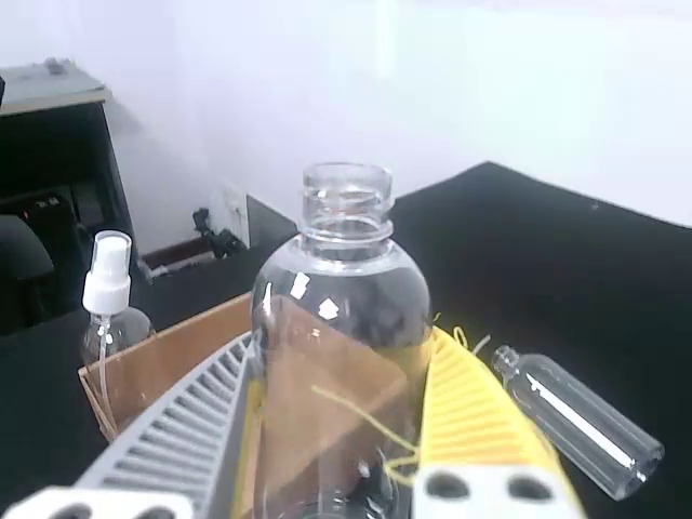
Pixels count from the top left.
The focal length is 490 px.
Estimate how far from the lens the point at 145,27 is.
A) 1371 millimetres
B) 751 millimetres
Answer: A
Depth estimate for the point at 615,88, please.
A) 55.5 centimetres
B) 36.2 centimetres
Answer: A
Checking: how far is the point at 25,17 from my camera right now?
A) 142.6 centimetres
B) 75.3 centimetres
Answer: A
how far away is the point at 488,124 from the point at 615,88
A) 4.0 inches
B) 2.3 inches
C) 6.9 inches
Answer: C
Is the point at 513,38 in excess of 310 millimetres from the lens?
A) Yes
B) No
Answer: A
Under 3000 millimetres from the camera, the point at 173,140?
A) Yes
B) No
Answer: A
